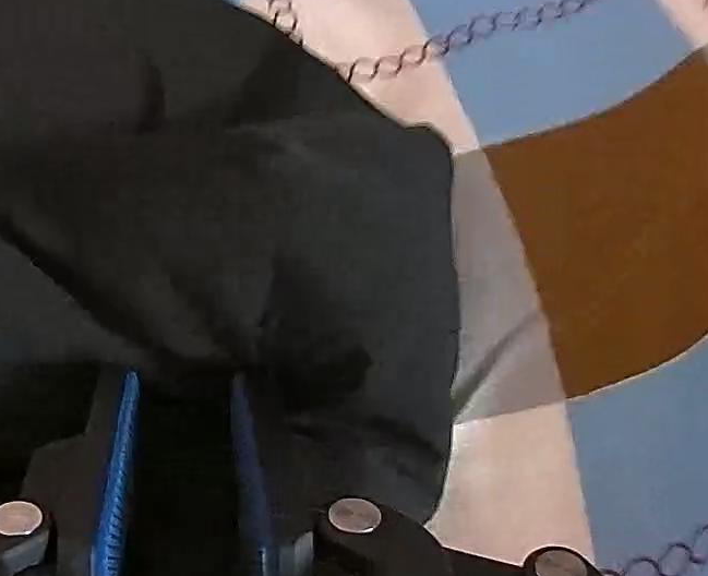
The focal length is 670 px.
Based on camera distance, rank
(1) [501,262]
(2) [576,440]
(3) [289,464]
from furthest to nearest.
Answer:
(1) [501,262] > (2) [576,440] > (3) [289,464]

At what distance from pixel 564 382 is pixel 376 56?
10.6 cm

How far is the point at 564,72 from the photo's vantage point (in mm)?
177

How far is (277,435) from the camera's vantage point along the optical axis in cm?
9.5

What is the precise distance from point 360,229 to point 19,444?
7.0 centimetres

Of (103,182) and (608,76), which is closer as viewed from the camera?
(103,182)

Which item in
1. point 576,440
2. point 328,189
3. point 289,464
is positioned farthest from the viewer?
point 576,440

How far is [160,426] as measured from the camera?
0.347 ft

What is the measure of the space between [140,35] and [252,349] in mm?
83

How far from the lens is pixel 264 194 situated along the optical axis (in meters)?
0.111

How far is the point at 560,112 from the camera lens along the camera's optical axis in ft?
0.567

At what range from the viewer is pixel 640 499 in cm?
12.7

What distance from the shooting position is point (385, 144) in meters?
0.128

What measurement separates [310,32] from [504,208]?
82 millimetres

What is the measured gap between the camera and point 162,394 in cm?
10.8

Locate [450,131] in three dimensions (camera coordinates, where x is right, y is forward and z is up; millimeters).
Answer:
(26, 176, 40)

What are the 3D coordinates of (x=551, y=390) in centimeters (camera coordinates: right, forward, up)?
(4.4, 14.3, -2.2)

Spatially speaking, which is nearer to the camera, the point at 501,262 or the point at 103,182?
the point at 103,182

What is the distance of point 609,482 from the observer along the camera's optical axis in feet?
0.430

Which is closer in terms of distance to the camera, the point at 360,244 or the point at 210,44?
the point at 360,244

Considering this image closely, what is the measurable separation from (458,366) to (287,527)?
0.077 meters

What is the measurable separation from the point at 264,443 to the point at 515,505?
6.5 cm

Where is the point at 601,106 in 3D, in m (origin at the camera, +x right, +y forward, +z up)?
(0.068, 0.170, 0.046)
